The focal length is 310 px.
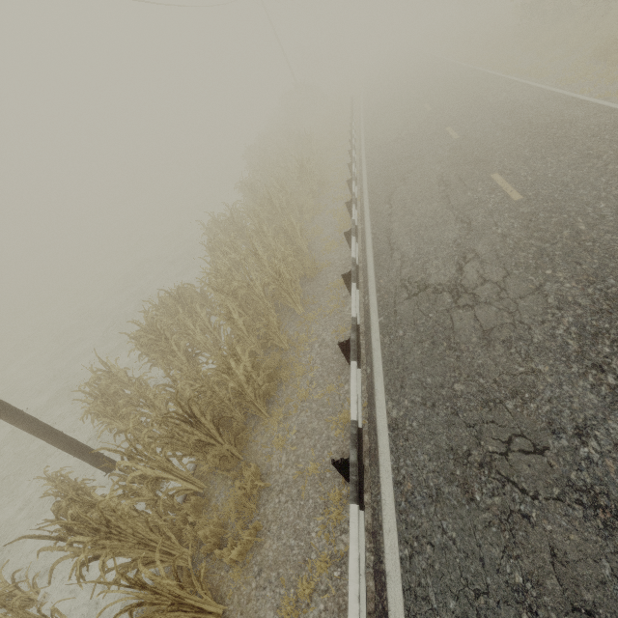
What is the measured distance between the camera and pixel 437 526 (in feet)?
11.6

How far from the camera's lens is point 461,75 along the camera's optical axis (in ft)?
61.6

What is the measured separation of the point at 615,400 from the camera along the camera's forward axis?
3629 mm

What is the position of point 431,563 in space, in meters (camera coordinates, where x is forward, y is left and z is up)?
(3.34, -1.32, -2.75)

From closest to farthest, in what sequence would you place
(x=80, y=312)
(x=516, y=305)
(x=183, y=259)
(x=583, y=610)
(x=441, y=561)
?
(x=583, y=610), (x=441, y=561), (x=516, y=305), (x=183, y=259), (x=80, y=312)

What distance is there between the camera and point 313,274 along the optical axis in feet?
29.7

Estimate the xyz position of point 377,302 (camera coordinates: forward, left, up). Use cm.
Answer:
(688, -152, 14)

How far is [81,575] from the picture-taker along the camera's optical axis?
14.4 ft

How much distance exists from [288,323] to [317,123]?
27162mm

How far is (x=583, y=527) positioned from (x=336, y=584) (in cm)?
271

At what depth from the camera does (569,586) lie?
279cm

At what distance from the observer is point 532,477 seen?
136 inches

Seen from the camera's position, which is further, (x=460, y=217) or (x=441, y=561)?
(x=460, y=217)

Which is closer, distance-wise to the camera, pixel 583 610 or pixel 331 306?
pixel 583 610

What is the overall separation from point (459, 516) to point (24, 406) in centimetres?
1581

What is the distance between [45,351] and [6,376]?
244 cm

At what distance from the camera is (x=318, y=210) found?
509 inches

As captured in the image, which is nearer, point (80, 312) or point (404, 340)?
point (404, 340)

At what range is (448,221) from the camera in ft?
25.7

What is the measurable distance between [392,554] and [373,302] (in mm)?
4531

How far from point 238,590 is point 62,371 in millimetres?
13226

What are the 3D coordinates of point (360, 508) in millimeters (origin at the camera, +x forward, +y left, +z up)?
(3465, -579, -2236)

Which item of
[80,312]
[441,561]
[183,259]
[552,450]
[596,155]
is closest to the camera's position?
[441,561]
